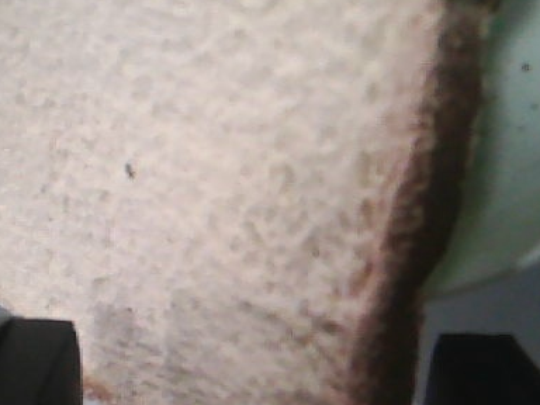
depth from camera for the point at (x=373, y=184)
Around 94 mm.
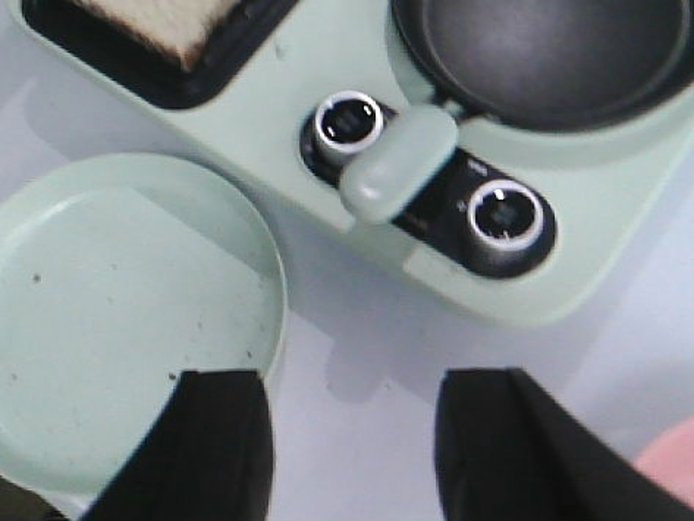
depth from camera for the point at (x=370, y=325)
Around 388 mm.
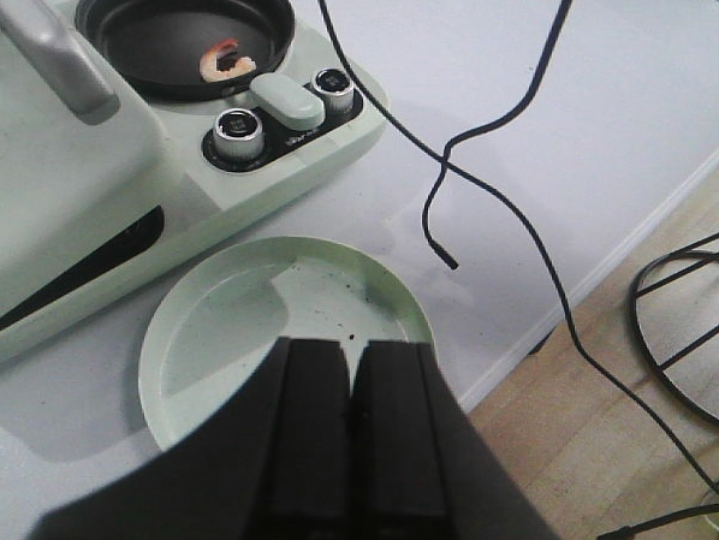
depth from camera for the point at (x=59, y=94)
Around 313 mm.
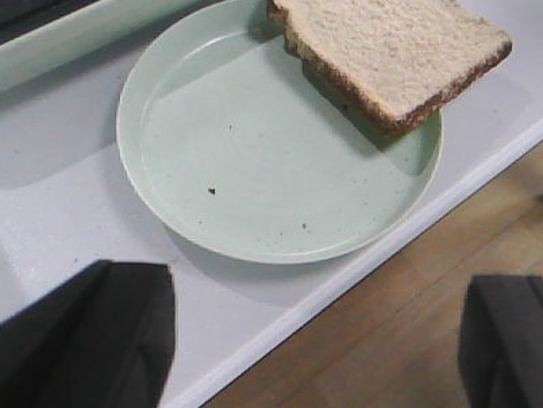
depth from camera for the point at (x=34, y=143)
Around 395 mm.
